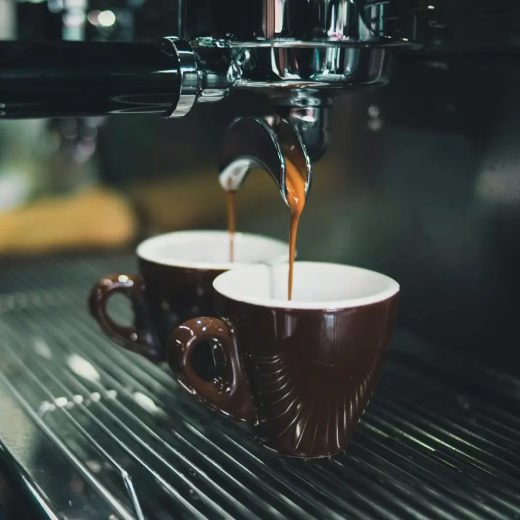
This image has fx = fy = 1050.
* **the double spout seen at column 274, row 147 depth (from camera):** 0.37 metres.
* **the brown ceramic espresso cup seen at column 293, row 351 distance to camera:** 0.36 metres.
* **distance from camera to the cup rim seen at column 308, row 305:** 0.35 metres.
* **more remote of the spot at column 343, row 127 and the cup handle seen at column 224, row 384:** The spot at column 343, row 127.
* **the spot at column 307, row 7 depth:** 0.35 metres.
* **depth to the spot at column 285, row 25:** 0.35 metres.
